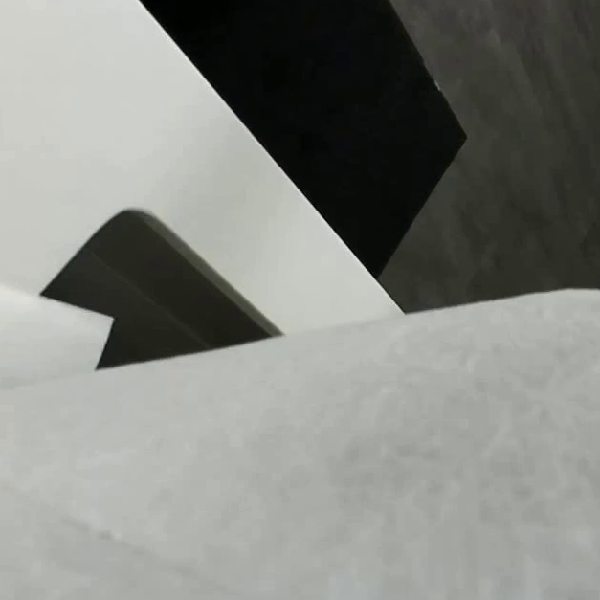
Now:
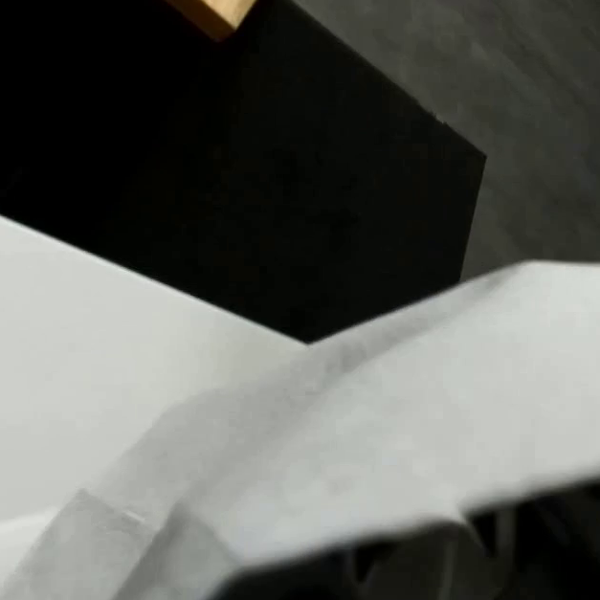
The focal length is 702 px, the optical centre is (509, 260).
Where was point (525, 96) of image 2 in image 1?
[522, 97]
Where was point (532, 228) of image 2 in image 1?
[484, 220]
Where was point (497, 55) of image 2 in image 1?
[509, 49]
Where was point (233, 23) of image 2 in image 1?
out of view
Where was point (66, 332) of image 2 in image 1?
[85, 61]
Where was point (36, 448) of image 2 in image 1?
[21, 150]
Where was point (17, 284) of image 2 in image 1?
out of view
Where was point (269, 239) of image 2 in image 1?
hidden
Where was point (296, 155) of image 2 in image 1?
[291, 61]
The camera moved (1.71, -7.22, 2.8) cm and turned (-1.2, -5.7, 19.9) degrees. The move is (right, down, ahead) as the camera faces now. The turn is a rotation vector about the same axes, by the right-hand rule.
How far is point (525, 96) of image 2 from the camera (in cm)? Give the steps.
In image 1: (522, 97)
Lens distortion: small
Without the rotation = (522, 97) rotated by (1.2, 5.7, -19.9) degrees = (532, 75)
Parallax in y = 75 − 96 = -21 px
Pixels from centre = 75 − 260 = -185 px
Depth = (focal length × move down − pixels from centre × move ahead) ÷ parallax = (702 × (-7.22) − (-185) × 2.8) ÷ (-21) = (-5068.44 − (-518)) ÷ (-21) = -4550.44 ÷ (-21) = 216.7 cm
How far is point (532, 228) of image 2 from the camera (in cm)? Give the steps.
In image 1: (484, 220)
Lens distortion: small
Without the rotation = (484, 220) rotated by (1.2, 5.7, -19.9) degrees = (538, 204)
Parallax in y = 204 − 228 = -24 px
Pixels from centre = 204 − 260 = -56 px
Depth = (focal length × move down − pixels from centre × move ahead) ÷ parallax = (702 × (-7.22) − (-56) × 2.8) ÷ (-24) = (-5068.44 − (-156.8)) ÷ (-24) = -4911.64 ÷ (-24) = 204.7 cm
